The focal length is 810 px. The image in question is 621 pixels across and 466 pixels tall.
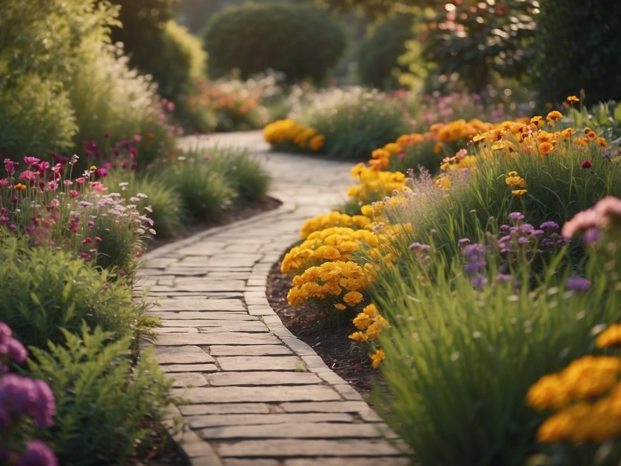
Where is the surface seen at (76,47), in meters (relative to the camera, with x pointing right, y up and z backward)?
(-2.55, 2.02, -8.79)

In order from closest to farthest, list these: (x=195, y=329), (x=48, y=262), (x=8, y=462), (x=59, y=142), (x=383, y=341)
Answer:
(x=8, y=462) → (x=383, y=341) → (x=48, y=262) → (x=195, y=329) → (x=59, y=142)

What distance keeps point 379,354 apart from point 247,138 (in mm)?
13834

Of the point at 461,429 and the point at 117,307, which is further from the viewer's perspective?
the point at 117,307

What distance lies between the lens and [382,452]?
3209 mm

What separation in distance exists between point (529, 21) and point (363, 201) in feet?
22.1

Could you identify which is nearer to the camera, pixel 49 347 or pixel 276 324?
pixel 49 347

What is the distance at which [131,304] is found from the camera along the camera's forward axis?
4.48 meters

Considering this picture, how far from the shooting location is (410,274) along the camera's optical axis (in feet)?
13.0

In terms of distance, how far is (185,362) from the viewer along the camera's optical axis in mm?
4234

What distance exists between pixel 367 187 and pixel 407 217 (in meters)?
2.14

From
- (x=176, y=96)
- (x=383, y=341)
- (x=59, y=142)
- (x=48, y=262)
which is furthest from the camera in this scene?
(x=176, y=96)

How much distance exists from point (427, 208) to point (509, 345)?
2.19 m

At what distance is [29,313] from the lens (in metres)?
3.94

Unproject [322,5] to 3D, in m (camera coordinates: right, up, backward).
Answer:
(0.42, 7.74, -27.51)

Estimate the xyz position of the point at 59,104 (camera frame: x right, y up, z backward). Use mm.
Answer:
(-2553, 1308, -8203)

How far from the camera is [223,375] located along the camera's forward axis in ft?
13.4

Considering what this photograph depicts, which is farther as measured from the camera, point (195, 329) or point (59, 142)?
point (59, 142)

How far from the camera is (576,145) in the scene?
5.42 meters

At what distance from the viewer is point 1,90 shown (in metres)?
7.95

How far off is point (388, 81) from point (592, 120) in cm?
1944

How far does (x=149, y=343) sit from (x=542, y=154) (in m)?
2.65

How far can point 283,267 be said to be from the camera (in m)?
5.54
